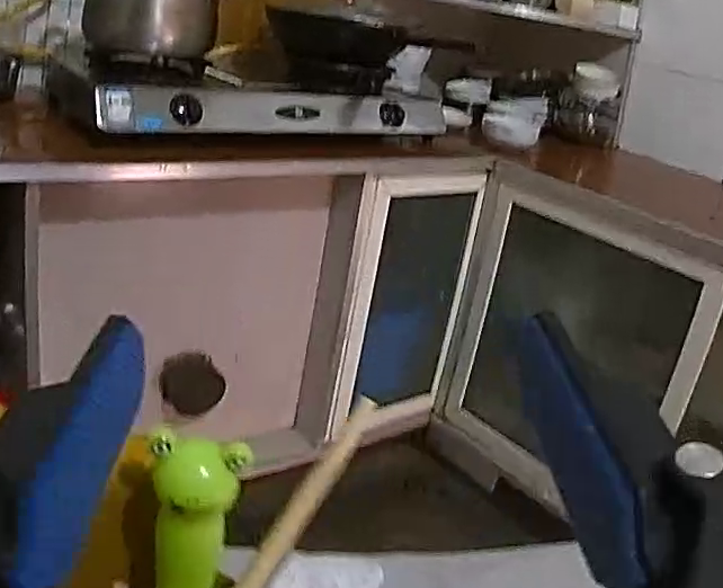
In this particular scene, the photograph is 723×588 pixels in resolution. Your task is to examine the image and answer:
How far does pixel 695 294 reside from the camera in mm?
1099

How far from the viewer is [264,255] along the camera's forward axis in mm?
1223

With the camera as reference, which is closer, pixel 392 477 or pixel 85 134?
pixel 85 134

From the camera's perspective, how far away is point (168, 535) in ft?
0.492

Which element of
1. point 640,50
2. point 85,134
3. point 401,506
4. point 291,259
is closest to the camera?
point 85,134

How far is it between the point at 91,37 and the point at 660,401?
1209 millimetres

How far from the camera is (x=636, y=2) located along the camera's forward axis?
1.631 metres

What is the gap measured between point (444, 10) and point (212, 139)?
101.1 centimetres

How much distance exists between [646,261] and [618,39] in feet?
2.727

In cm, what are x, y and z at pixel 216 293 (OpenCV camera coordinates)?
(-24.9, 0.3, 119.2)

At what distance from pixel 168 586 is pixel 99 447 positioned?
0.257 feet

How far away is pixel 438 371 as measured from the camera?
5.234ft

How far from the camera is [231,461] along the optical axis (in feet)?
0.493

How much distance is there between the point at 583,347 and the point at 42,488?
135.8 centimetres

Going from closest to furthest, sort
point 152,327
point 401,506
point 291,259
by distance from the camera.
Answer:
point 152,327 < point 291,259 < point 401,506

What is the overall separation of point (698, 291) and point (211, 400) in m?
0.895

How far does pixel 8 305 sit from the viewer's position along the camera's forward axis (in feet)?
3.347

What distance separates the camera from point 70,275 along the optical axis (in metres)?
0.984

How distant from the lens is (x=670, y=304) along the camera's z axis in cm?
114.8

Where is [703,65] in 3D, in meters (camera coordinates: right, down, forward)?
(0.880, -0.534, 1.542)

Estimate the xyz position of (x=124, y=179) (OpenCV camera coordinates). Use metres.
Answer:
(-0.332, -0.152, 0.924)

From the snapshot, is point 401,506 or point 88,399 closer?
point 88,399

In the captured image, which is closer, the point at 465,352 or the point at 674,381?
the point at 674,381
